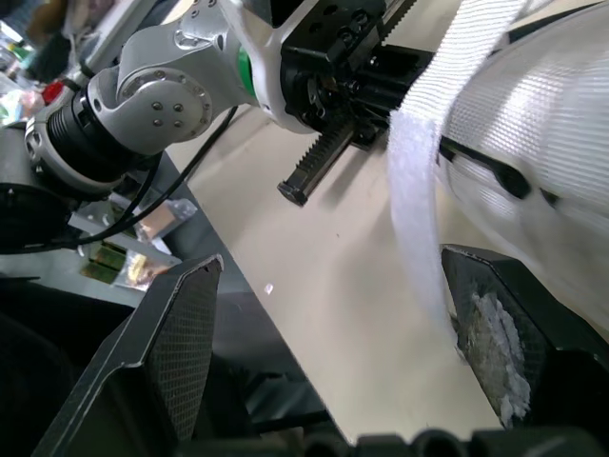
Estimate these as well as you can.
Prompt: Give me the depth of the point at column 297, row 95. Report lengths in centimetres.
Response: 16.8 cm

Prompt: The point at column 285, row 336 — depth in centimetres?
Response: 18.8 cm

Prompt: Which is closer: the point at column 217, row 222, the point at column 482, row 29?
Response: the point at column 482, row 29

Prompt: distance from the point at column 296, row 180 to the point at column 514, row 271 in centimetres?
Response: 11.2 cm

